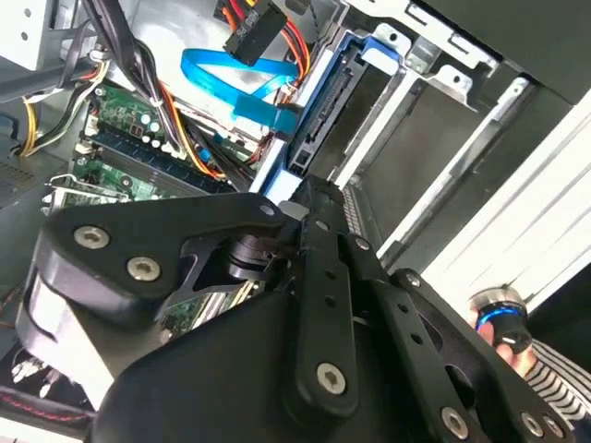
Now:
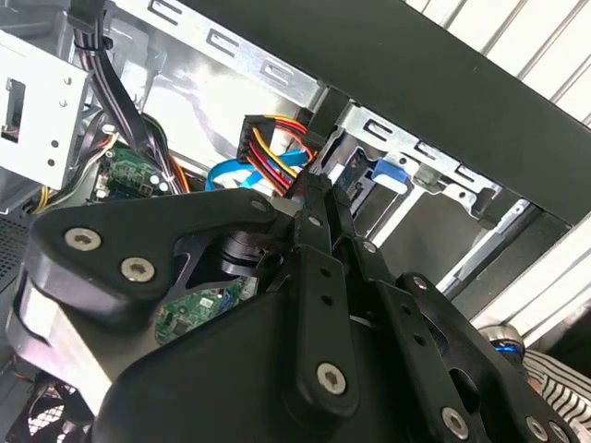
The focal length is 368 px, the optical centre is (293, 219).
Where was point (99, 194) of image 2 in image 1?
[87, 132]
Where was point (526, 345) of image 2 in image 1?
[529, 310]
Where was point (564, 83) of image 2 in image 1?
hidden
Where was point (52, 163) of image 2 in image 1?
[25, 36]
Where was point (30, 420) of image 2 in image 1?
[14, 367]
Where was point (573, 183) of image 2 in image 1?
[575, 50]
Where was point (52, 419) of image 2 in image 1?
[37, 368]
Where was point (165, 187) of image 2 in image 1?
[156, 127]
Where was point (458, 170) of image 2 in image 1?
[451, 39]
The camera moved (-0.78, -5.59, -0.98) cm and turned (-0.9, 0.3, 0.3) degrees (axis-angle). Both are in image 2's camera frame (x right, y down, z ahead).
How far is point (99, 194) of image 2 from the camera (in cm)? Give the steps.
In image 1: (87, 132)
Lens distortion: small
Corrected for the turn = (87, 132) rotated by (0.9, -0.3, -0.3) degrees = (83, 127)
Shift in y = 127 − 194 = -67 px
Pixels from centre = 127 − 219 = -92 px
Depth = (focal length × move down − pixels from centre × move ahead) / shift = (368 × (-5.59) − (-92) × (-0.98)) / (-67) = (-2057.12 − 90.16) / (-67) = -2147.28 / (-67) = 32.0 cm
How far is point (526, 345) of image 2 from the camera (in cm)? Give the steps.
In image 1: (529, 310)
Lens distortion: small
Corrected for the turn = (529, 310) rotated by (0.9, -0.3, -0.3) degrees = (526, 302)
Shift in y = 302 − 345 = -43 px
Pixels from centre = 302 − 219 = 83 px
Depth = (focal length × move down − pixels from centre × move ahead) / shift = (368 × (-5.59) − 83 × (-0.98)) / (-43) = (-2057.12 − (-81.34)) / (-43) = -1975.78 / (-43) = 45.9 cm
